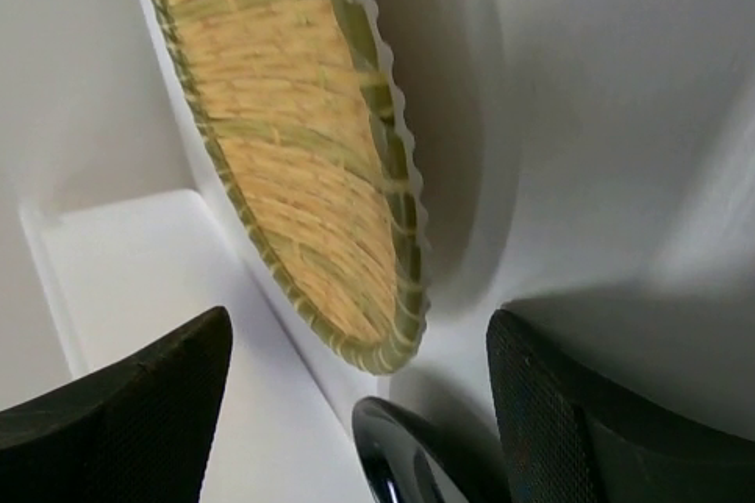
### Looking at the gripper, is the woven disc off to its left or its right?
left

### Range to the woven disc? Measure in millimeters. Number only.
185

